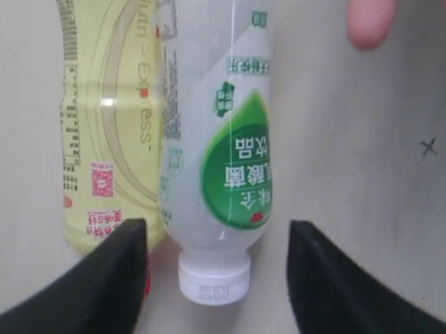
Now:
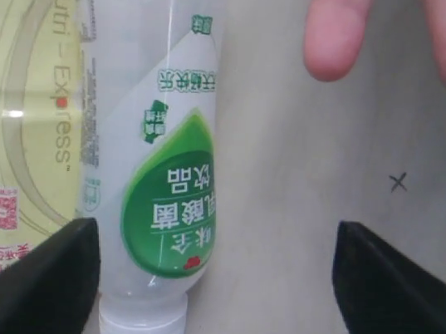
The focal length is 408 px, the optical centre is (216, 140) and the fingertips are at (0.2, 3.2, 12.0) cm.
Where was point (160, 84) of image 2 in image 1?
[228, 68]
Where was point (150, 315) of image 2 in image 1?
[222, 264]
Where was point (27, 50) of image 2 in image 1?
[119, 50]
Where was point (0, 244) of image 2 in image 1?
[100, 210]
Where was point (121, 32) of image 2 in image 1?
[197, 28]
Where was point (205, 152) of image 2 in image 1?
[263, 125]
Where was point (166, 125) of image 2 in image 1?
[233, 102]
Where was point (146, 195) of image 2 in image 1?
[219, 160]
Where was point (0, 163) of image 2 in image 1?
[100, 142]
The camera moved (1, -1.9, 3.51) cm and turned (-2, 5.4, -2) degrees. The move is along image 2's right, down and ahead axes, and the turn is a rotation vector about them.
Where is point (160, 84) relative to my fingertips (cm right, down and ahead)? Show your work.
Same point in image 1: (228, 68)
Lens distortion: small
With the camera's turn undone = (228, 68) rotated by (2, -5.4, 2) degrees = (192, 53)
Disparity in x = 192 - 160 = 32 px
Pixels from centre = 192 - 216 = -24 px
Depth = (focal length * move right - pixels from centre * move ahead) / disparity = (408 * 1 - (-24) * 3.51) / 32 = (408 - (-84.24)) / 32 = 492.24 / 32 = 15.4 cm
Right of the camera = (x - centre x) * depth / focal length = (160 - 216) * 15.4 / 408 = -2.1 cm
Down from the camera = (y - centre y) * depth / focal length = (84 - 140) * 15.4 / 408 = -2.1 cm
From the fingertips = (right, down, depth) - fingertips = (-2.1, -2.1, 15.4) - (0.2, 3.2, 12.0) = (-2.3, -5.3, 3.4) cm
Would the fingertips close on that exact spot? no
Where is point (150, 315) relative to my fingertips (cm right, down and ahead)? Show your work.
Same point in image 1: (222, 264)
Lens distortion: small
With the camera's turn undone = (222, 264) rotated by (2, -5.4, 2) degrees = (180, 248)
Disparity in y = 248 - 315 = -67 px
Pixels from centre = 248 - 140 = 108 px
Depth = (focal length * move down - pixels from centre * move ahead) / disparity = (408 * (-1.9) - 108 * 3.51) / (-67) = (-775.2 - 379.08) / (-67) = -1154.28 / (-67) = 17.2 cm
Right of the camera = (x - centre x) * depth / focal length = (150 - 216) * 17.2 / 408 = -2.8 cm
Down from the camera = (y - centre y) * depth / focal length = (315 - 140) * 17.2 / 408 = 7.4 cm
From the fingertips = (right, down, depth) - fingertips = (-2.8, 7.4, 17.2) - (0.2, 3.2, 12.0) = (-3.0, 4.2, 5.2) cm
Would the fingertips close on that exact spot? no
